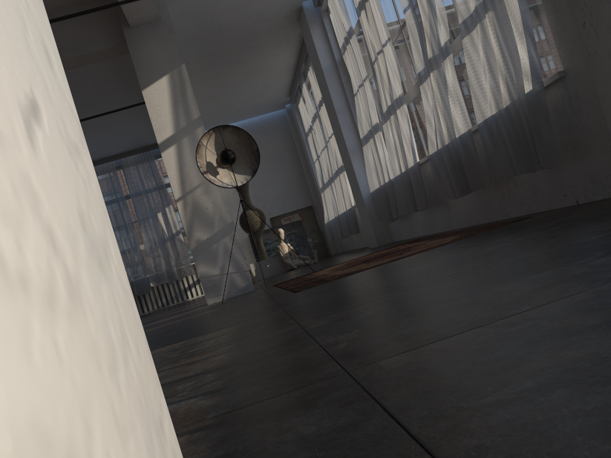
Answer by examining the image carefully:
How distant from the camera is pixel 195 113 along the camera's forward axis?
7998mm

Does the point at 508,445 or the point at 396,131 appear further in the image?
the point at 396,131

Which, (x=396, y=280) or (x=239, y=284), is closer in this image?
(x=396, y=280)

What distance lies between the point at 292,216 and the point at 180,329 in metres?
12.5

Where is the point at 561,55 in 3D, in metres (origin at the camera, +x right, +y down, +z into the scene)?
(1.62, -1.10, 4.13)

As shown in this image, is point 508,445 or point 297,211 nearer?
point 508,445

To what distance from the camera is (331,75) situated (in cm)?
1032

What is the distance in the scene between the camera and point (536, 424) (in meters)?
0.67

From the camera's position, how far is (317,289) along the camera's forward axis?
4181 millimetres

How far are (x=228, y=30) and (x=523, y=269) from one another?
9.30 meters

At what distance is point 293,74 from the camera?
14.1m

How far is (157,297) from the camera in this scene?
53.2 ft

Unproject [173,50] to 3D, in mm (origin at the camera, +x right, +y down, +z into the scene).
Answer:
(-1599, -2164, 8022)

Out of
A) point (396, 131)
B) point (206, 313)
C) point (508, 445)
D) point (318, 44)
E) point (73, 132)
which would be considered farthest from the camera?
point (318, 44)

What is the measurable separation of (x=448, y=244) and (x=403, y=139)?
120 inches

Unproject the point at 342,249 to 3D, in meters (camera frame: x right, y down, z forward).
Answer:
(0.91, 0.51, 16.08)

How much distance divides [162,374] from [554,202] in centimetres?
354

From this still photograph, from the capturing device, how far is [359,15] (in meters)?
8.15

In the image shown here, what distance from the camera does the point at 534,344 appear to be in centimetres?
100

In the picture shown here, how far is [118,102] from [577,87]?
9910 mm

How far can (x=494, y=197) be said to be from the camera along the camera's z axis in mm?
5837

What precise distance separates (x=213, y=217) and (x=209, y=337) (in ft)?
16.3

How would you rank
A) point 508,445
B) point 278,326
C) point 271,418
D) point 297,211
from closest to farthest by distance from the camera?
1. point 508,445
2. point 271,418
3. point 278,326
4. point 297,211
